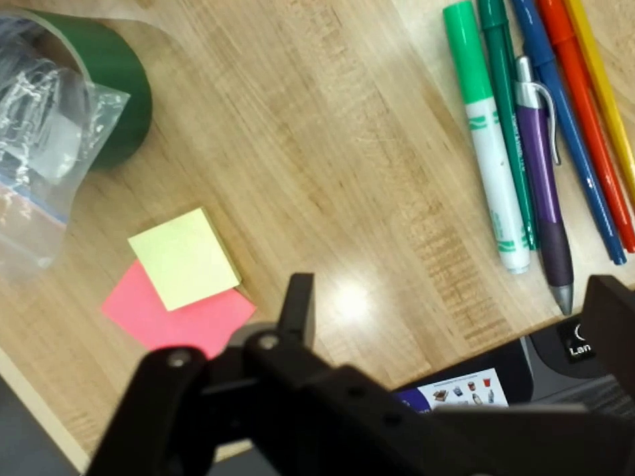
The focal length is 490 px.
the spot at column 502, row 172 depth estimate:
240 millimeters
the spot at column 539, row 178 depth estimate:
239 millimeters
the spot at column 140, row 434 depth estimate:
87 millimeters
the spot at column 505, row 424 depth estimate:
88 millimeters
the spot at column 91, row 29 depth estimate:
254 millimeters
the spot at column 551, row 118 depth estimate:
227 millimeters
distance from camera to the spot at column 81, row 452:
379 millimeters
